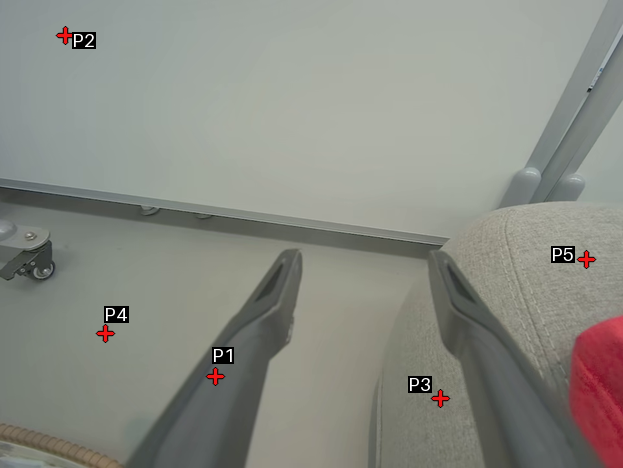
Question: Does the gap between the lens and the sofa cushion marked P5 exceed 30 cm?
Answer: Nope.

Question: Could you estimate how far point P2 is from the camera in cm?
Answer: 43

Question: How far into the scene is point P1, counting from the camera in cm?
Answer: 7

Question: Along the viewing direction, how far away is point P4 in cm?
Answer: 49

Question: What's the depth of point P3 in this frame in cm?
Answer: 16

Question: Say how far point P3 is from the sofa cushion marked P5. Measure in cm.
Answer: 11

